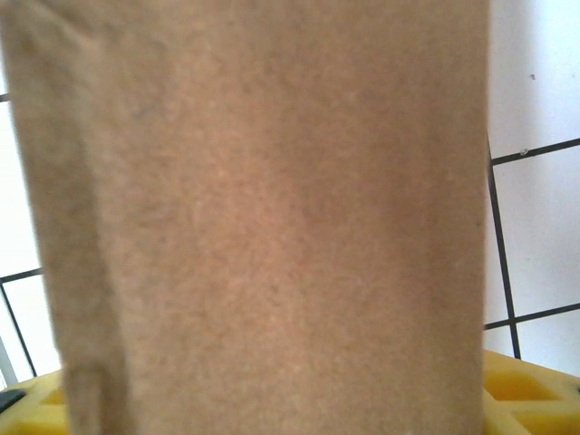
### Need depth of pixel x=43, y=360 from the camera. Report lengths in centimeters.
That's 22.3 cm.

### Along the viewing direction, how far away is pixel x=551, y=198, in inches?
It's 8.2 in away.

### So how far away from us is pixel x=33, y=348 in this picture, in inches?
8.7 in from the camera.

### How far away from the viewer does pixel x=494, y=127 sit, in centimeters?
20.2 cm.

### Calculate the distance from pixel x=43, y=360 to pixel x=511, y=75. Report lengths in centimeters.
I'd say 32.7 cm.

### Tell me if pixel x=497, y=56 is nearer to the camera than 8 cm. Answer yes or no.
no

